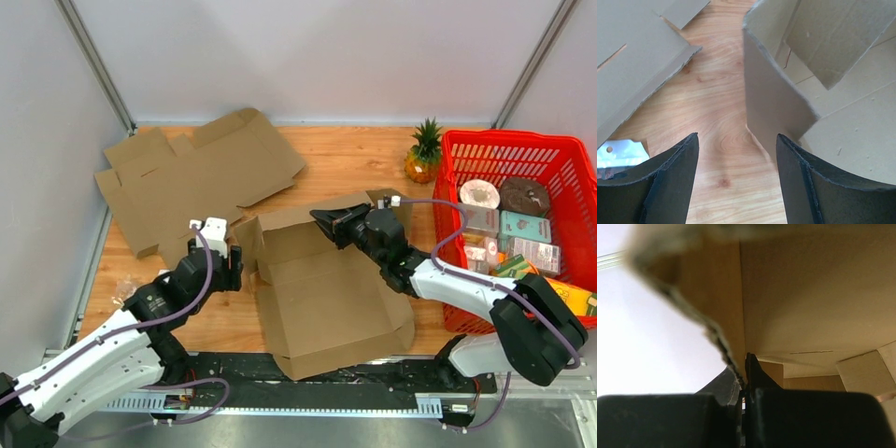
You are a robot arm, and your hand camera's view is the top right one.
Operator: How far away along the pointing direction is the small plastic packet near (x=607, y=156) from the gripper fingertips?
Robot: 3.6 cm
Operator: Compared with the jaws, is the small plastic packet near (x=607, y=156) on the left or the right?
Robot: left
